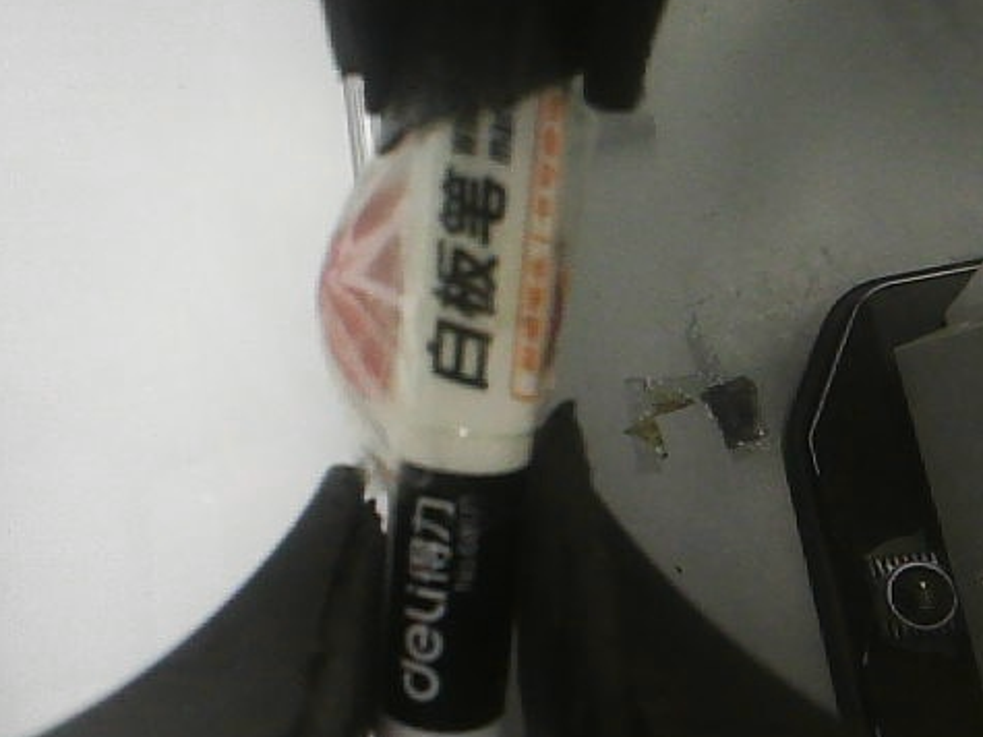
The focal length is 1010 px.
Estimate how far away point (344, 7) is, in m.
0.10
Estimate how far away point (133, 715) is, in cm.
7.0
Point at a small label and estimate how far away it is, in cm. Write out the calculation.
Location: (452, 531)
Opposite edges: (439, 730), (459, 476)
Span in pixels = sqrt((459 - 439)**2 + (730 - 476)**2) = 255 px
Physical span ~ 2.8 cm
Depth = focal length * physical span / span in pixels = 1010 * 2.8 / 255 = 11.1 cm
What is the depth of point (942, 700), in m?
0.78
